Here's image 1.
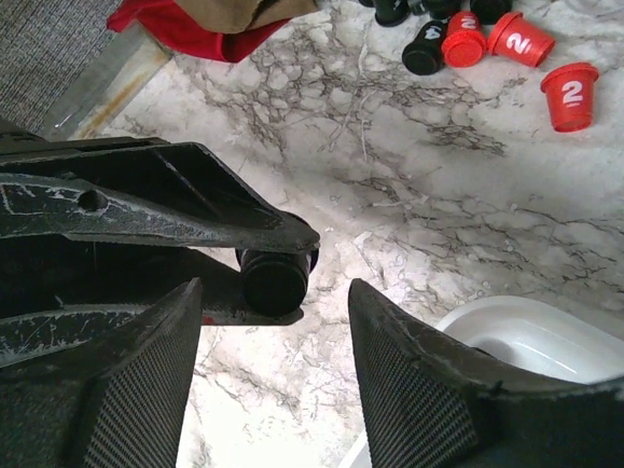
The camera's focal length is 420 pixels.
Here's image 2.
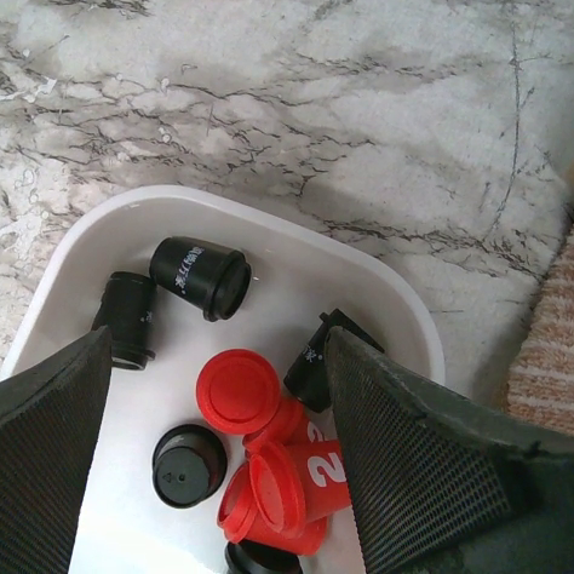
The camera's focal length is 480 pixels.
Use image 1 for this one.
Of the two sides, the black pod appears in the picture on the right.
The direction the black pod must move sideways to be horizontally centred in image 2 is right.
